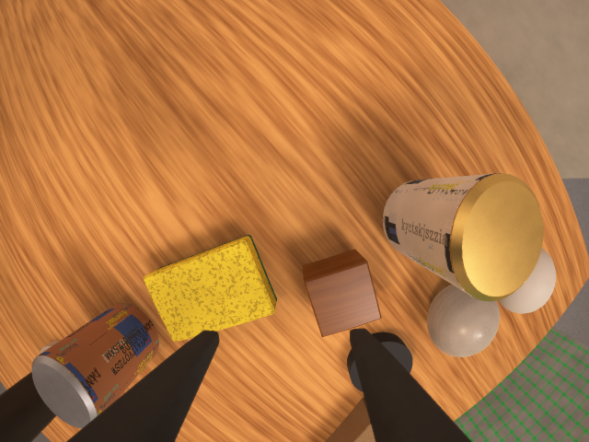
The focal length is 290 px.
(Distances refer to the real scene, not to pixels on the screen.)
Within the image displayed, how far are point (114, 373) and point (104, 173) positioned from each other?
18.1cm

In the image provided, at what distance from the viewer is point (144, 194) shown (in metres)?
0.237

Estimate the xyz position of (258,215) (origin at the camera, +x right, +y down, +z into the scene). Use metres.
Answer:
(-0.030, -0.005, 0.238)

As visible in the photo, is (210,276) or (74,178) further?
(74,178)

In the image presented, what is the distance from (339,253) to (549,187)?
0.836 ft

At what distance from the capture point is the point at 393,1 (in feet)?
0.709

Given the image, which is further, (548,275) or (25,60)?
(25,60)

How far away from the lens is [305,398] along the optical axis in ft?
0.838

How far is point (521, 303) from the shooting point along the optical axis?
0.188m

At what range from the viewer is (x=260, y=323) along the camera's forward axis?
9.73 inches

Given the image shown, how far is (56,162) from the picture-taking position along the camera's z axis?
23.4 centimetres

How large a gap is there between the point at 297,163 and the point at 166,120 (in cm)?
12.5

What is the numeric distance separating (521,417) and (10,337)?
88.9 cm

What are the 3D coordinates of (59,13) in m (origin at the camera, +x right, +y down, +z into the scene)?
(-0.304, -0.269, 0.215)

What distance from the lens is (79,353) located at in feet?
0.492

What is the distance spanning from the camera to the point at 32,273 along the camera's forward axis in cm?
24.7

